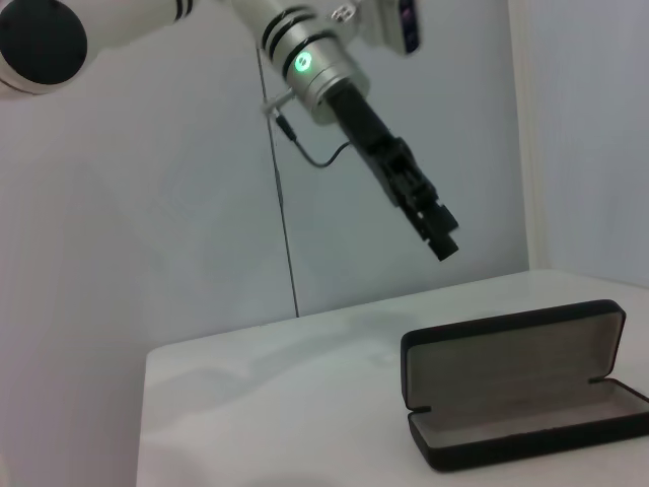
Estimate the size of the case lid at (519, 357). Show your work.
Real size ≈ 15.4 cm
Endpoints: (402, 376), (619, 341)
Apparent size = √((619 - 402)² + (376 - 341)²) = 220 px
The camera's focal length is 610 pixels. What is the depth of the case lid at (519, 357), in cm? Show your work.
Depth = focal length · real size / apparent size = 610 · 15.4 / 220 = 42.7 cm
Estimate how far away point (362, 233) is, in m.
0.841
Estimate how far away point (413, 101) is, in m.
0.824
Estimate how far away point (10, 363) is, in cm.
72.9
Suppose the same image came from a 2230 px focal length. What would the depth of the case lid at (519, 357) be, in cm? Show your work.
Depth = focal length · real size / apparent size = 2230 · 15.4 / 220 = 156.1 cm
